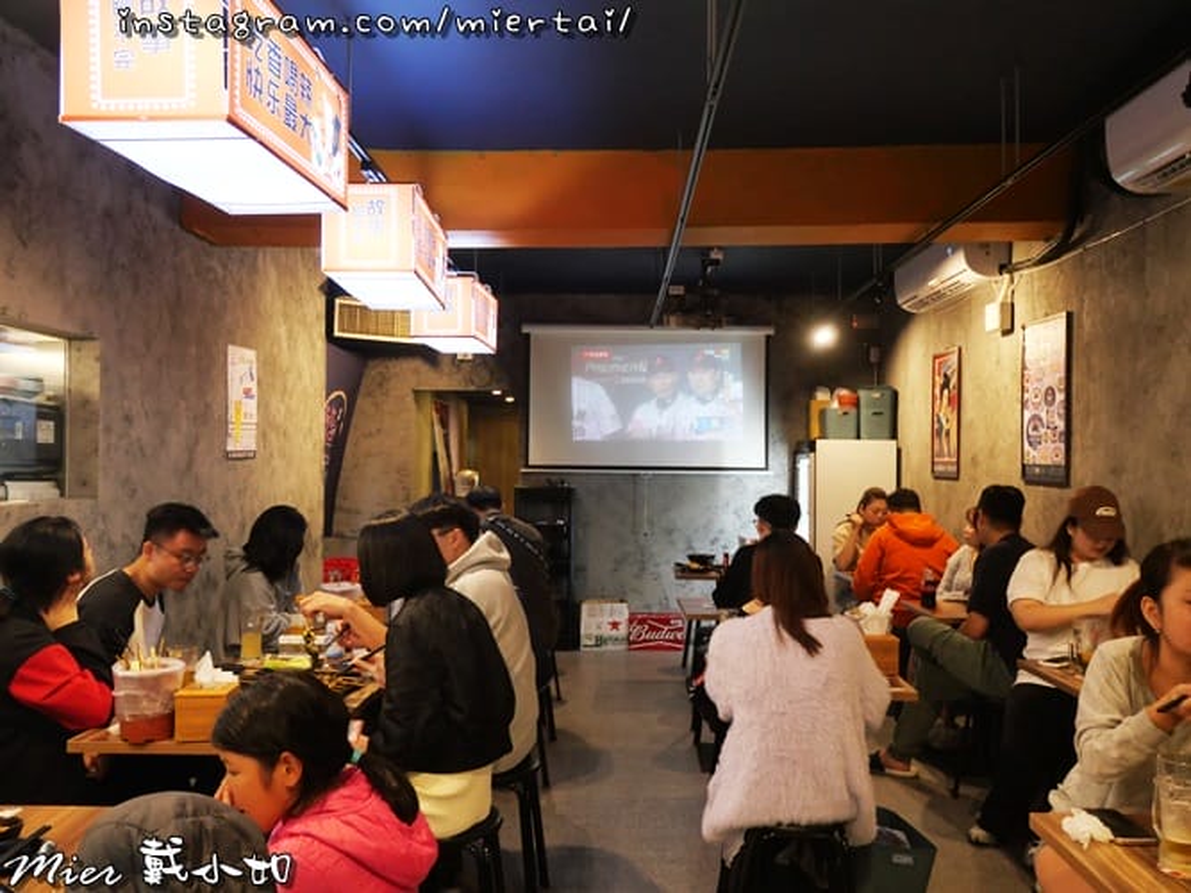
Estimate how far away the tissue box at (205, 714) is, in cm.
236.0
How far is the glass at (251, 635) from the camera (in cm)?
312.0
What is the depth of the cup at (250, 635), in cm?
312.0
